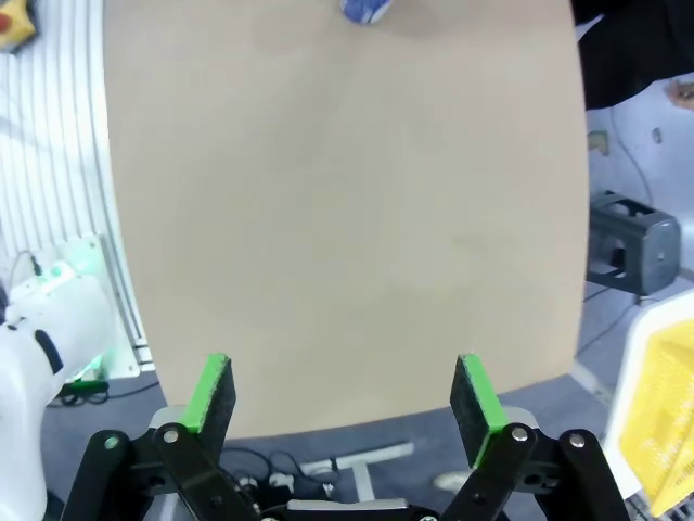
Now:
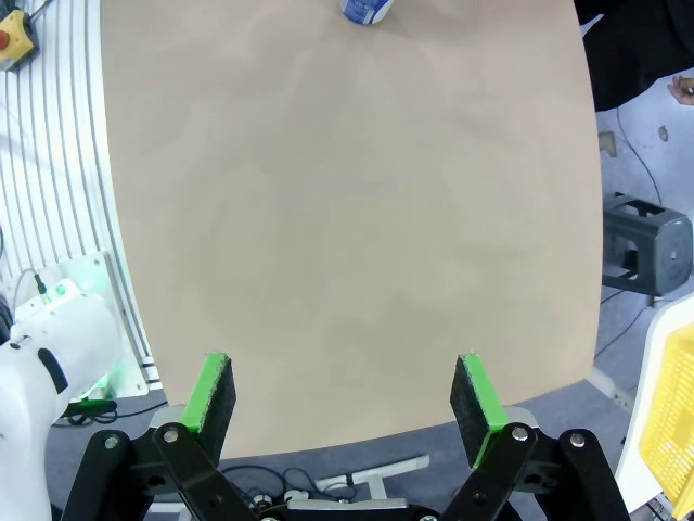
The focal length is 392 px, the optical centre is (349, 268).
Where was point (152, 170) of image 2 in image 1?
[151, 158]
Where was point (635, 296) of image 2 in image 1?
[622, 294]
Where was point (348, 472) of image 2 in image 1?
[333, 457]
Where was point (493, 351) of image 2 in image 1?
[477, 342]
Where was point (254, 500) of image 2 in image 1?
[240, 483]
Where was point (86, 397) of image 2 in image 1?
[79, 378]
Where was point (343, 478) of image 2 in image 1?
[327, 462]
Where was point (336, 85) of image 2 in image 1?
[333, 80]
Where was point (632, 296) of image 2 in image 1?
[618, 294]
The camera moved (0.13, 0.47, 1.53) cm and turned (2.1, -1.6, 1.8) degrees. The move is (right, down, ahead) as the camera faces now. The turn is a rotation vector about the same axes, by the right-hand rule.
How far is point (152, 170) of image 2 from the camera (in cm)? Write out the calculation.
In image 1: (151, 158)
Lens distortion: too large to triangulate
Estimated depth ~ 37.7 cm
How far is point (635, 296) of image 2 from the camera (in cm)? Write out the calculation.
In image 1: (622, 294)
Lens distortion: too large to triangulate
Estimated depth ~ 155.5 cm
